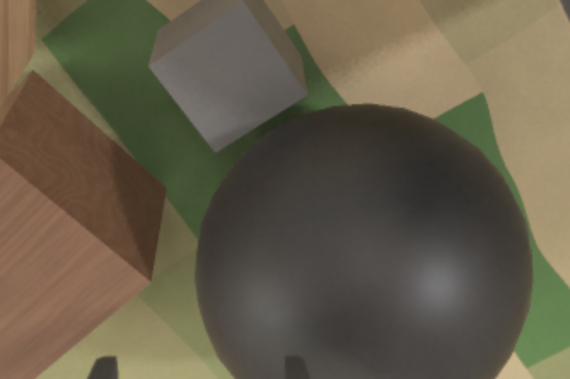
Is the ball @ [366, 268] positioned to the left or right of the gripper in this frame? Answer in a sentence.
To line up with the ball @ [366, 268], the gripper must shift right.
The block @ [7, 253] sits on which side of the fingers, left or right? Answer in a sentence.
In the photo, the block @ [7, 253] is found to the left of the gripper.
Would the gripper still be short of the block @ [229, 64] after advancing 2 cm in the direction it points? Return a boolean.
True
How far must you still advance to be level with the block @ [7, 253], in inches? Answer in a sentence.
The remaining forward travel before the fingers are even with the block @ [7, 253] is 1.2 in.
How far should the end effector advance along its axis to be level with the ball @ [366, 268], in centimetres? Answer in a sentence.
The forward distance from the fingertips along the tool axis to the ball @ [366, 268] is 1.0 cm.
